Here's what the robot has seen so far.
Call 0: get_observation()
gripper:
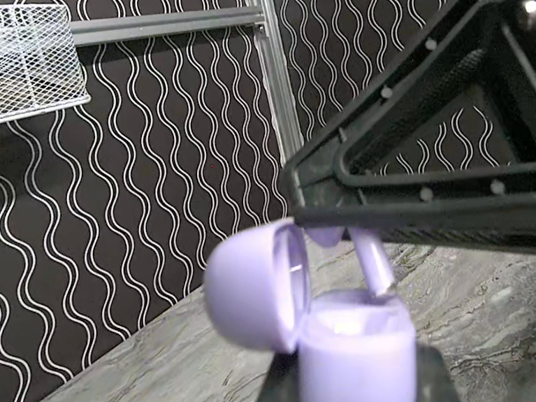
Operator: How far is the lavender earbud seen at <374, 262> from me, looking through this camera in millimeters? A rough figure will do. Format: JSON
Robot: {"estimate_mm": 107}
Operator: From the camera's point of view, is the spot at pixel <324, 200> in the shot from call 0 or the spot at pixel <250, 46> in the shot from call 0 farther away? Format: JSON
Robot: {"estimate": "spot at pixel <250, 46> in the shot from call 0"}
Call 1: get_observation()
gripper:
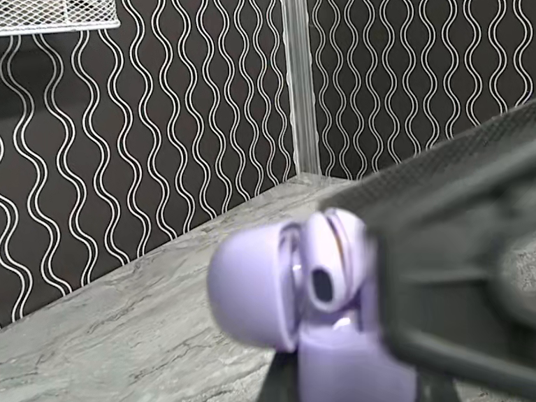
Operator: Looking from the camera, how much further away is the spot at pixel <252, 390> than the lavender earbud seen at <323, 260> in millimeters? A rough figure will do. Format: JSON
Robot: {"estimate_mm": 380}
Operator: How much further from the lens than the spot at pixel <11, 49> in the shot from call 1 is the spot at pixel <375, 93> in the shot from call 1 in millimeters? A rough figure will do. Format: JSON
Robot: {"estimate_mm": 250}
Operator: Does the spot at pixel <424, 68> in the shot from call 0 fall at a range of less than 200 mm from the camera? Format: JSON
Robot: {"estimate": true}
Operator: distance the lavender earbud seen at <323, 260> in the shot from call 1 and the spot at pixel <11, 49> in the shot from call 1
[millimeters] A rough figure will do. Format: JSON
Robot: {"estimate_mm": 650}
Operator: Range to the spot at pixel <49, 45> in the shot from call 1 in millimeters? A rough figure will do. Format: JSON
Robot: {"estimate_mm": 650}
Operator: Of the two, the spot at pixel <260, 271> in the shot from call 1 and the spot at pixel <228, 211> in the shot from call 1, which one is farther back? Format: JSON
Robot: {"estimate": "spot at pixel <228, 211> in the shot from call 1"}
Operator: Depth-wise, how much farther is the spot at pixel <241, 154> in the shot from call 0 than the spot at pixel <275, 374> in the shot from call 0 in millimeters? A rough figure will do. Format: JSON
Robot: {"estimate_mm": 837}
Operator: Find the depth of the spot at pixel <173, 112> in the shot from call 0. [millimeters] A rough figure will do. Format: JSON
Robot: {"estimate_mm": 824}
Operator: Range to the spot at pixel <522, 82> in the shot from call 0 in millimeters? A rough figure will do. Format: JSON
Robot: {"estimate_mm": 97}
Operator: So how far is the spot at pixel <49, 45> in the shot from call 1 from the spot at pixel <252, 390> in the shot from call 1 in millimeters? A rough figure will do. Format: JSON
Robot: {"estimate_mm": 473}
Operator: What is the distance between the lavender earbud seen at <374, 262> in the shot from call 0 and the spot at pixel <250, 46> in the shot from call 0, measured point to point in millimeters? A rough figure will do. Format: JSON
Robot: {"estimate_mm": 891}
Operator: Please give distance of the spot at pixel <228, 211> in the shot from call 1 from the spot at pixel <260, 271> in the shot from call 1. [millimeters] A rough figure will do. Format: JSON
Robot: {"estimate_mm": 773}
